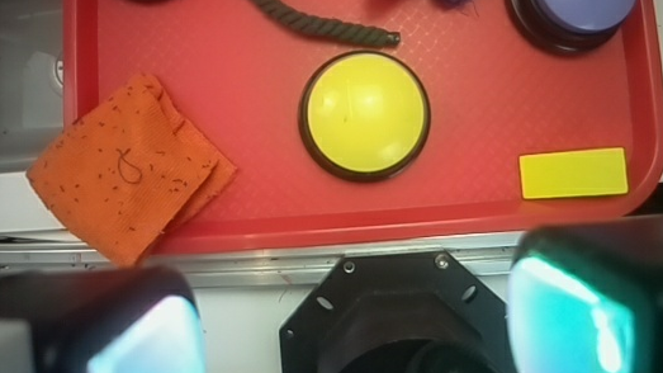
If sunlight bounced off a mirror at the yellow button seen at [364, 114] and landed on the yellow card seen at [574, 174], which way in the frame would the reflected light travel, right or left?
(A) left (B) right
(B)

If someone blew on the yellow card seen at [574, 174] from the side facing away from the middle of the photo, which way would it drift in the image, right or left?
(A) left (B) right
(A)

